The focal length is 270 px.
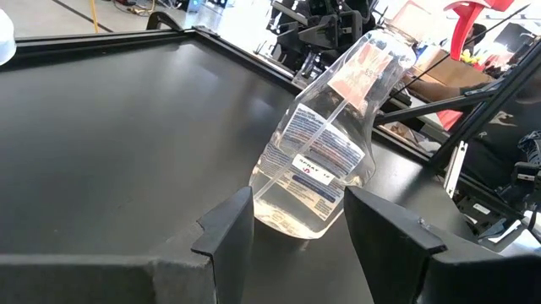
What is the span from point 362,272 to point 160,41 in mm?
589

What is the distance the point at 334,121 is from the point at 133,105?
10.38 inches

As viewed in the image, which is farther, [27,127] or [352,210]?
[27,127]

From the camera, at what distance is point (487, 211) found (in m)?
0.762

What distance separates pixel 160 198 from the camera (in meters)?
0.259

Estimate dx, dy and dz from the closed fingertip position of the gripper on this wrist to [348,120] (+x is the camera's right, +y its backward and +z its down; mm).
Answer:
(56, -128, -49)

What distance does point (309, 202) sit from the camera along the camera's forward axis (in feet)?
0.873

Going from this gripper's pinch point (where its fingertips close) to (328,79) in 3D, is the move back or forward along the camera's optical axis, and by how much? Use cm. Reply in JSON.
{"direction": "forward", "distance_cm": 12.8}

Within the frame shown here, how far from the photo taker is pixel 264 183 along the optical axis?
0.887 feet

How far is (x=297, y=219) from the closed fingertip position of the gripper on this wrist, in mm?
176

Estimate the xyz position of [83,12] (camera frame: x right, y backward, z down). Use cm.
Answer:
(-182.5, -260.9, -137.5)

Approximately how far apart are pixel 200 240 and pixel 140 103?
353mm

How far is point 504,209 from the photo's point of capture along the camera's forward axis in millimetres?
731

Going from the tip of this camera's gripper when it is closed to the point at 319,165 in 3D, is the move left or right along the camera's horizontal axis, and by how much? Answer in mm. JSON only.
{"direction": "right", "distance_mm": 32}

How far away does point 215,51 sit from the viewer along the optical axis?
706 mm

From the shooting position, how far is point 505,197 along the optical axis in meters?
0.736

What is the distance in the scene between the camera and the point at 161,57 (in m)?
0.507

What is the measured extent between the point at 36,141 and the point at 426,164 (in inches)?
31.66

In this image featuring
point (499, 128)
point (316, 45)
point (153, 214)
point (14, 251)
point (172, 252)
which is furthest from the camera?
point (499, 128)

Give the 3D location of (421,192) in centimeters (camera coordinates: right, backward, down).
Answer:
(30.7, -56.3, 7.7)

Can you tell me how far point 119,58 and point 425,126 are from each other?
0.955 metres

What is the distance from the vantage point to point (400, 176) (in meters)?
0.578

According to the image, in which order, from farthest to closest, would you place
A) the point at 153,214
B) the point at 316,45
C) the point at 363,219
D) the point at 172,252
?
the point at 316,45 → the point at 153,214 → the point at 363,219 → the point at 172,252

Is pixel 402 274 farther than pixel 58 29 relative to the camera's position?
No

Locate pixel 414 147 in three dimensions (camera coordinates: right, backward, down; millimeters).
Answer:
(405, -778, -21)

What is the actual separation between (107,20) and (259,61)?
2.791 metres

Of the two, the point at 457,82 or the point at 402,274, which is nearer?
the point at 402,274
